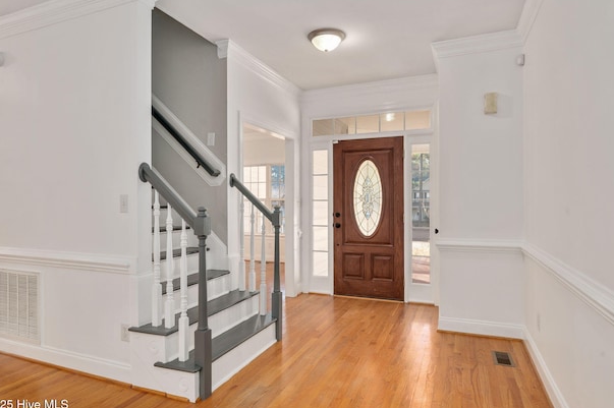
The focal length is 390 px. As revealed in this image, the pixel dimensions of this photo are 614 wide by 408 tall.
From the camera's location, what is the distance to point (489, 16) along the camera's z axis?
330 centimetres

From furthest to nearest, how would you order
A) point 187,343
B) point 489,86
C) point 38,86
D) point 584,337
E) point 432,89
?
point 432,89
point 489,86
point 38,86
point 187,343
point 584,337

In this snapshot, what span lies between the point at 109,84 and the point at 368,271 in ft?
11.9

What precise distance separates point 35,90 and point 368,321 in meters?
3.64

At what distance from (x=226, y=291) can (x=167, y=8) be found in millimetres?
2394

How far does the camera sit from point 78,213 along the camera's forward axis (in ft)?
9.30

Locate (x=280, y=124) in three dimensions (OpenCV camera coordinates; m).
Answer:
(-0.32, -0.96, 4.79)

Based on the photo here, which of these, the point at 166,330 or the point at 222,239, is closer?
the point at 166,330

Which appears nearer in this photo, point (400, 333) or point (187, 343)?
point (187, 343)

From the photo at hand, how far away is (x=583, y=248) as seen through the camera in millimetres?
1882

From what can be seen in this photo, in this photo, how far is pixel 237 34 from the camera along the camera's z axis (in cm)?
359

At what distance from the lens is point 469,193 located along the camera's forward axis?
3774 mm

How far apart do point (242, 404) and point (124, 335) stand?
943 millimetres

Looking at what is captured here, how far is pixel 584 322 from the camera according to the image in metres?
1.87

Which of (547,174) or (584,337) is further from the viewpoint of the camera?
(547,174)

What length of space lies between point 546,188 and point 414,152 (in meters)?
2.28

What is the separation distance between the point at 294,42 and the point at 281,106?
115 cm

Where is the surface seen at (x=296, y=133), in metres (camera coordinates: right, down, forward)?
(-0.14, -0.93, 5.24)

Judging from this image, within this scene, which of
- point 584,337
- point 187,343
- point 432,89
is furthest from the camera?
point 432,89

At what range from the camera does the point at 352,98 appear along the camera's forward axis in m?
5.13

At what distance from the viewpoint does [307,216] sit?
17.6 feet

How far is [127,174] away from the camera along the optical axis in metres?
2.65

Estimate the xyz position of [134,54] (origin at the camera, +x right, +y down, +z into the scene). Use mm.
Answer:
(-1157, -1005, 2639)
